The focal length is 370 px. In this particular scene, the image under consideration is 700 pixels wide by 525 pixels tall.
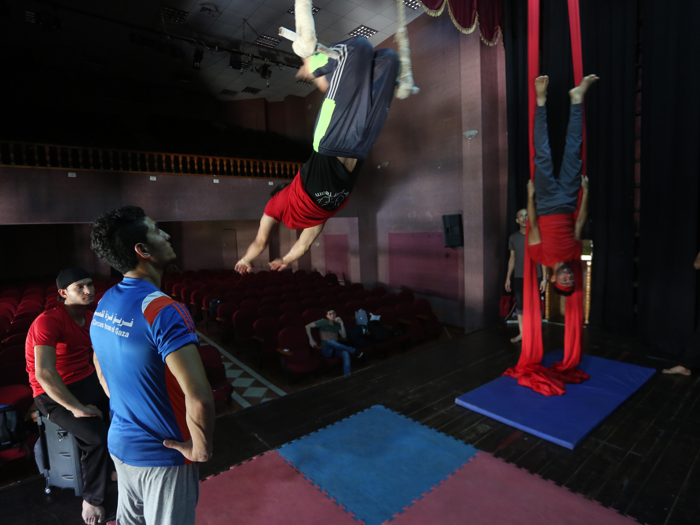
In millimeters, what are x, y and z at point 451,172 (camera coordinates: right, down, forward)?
(1905, -1671, 6808)

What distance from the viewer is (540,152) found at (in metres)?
3.01

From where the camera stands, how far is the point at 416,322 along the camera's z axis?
18.6 feet

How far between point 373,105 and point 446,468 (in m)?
2.30

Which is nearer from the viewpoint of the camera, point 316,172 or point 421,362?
point 316,172

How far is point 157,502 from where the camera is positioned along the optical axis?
1288mm

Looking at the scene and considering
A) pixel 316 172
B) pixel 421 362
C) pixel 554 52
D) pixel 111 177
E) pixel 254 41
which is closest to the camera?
pixel 316 172

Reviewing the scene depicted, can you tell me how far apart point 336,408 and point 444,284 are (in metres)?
4.43

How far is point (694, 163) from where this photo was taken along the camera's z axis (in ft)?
13.0

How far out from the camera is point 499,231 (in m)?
6.30

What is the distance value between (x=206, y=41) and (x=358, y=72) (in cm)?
805

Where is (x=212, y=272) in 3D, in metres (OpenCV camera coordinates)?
(-4.03, 0.30, 10.93)

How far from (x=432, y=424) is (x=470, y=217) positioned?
13.4ft

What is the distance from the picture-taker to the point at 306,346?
4.52 meters

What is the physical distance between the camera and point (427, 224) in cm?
741

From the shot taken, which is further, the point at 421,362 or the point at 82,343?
the point at 421,362

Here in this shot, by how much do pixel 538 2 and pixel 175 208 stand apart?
21.2ft

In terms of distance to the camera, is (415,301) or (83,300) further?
(415,301)

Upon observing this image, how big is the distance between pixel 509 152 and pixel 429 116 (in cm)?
199

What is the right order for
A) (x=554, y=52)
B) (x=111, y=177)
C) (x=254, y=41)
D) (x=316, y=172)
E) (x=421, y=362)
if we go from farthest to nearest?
(x=254, y=41) → (x=111, y=177) → (x=554, y=52) → (x=421, y=362) → (x=316, y=172)

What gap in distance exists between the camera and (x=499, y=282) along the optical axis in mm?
6289

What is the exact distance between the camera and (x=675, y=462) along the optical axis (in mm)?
2367

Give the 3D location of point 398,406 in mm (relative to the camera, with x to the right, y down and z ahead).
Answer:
(437, 1285, 3269)
